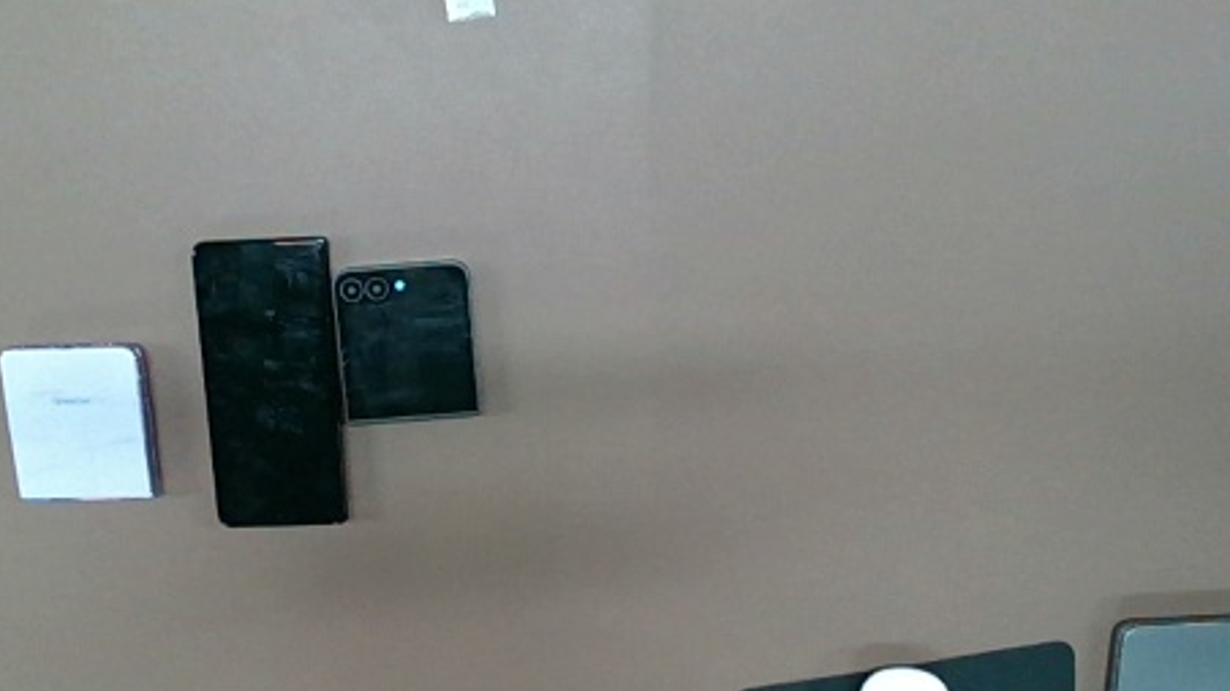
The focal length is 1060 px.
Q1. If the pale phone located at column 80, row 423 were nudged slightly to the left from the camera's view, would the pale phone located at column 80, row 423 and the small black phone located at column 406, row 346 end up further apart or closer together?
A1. further apart

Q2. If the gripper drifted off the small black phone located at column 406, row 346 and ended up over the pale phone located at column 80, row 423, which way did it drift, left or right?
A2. left

